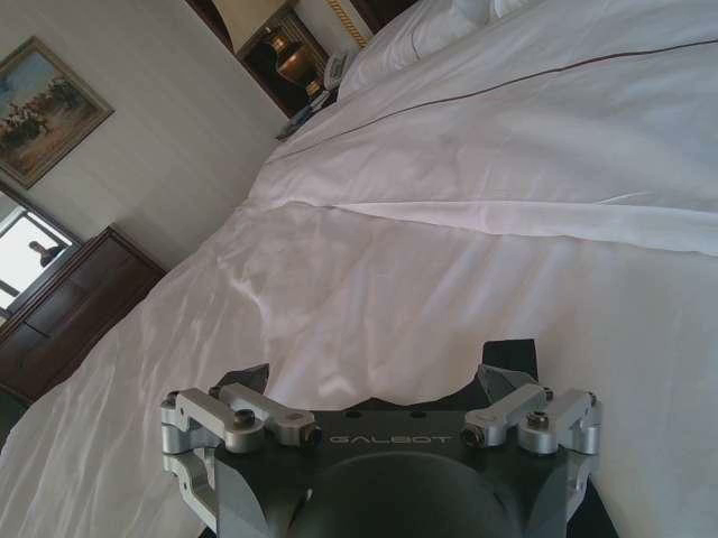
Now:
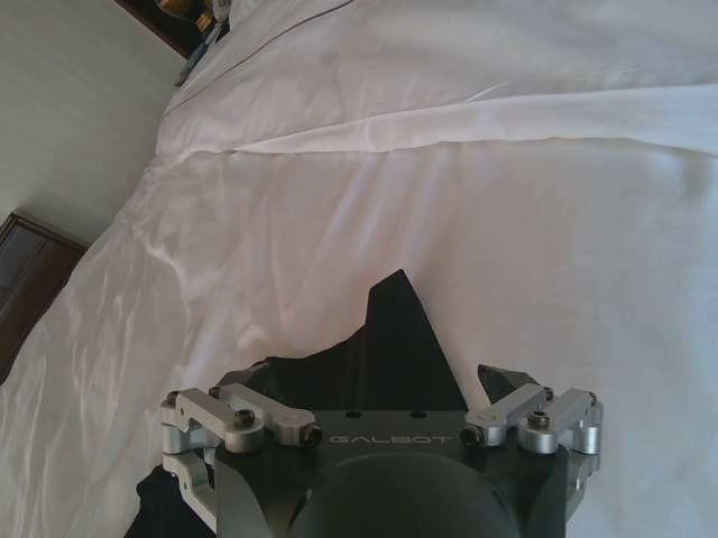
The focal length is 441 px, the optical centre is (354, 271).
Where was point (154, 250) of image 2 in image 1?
[238, 284]
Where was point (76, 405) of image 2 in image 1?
[140, 416]
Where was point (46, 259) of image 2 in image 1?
[125, 272]
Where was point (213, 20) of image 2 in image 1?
[322, 88]
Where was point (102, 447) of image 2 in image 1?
[162, 464]
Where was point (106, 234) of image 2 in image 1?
[189, 260]
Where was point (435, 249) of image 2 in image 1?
[549, 337]
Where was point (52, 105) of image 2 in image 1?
[164, 140]
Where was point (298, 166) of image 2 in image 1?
[403, 232]
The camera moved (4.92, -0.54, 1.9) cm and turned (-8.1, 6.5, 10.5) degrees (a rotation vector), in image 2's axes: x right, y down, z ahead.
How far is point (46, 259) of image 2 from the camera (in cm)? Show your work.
Match in image 1: (125, 272)
Lens distortion: small
Corrected for the turn = (125, 272) rotated by (8.1, -6.5, -10.5) degrees = (55, 257)
Parallax in x = 55 - 46 = 9 px, too small to triangulate
Estimated depth ≈ 264.3 cm
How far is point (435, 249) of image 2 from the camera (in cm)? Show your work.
Match in image 1: (549, 337)
Lens distortion: small
Corrected for the turn = (549, 337) rotated by (8.1, -6.5, -10.5) degrees = (494, 243)
Parallax in x = 494 - 435 = 59 px
Pixels from centre = 494 - 354 = 140 px
Depth = (focal length * move right - pixels from centre * move ahead) / parallax = (441 * 4.92 - 140 * 1.9) / 59 = (2169.72 - 266) / 59 = 1903.72 / 59 = 32.3 cm
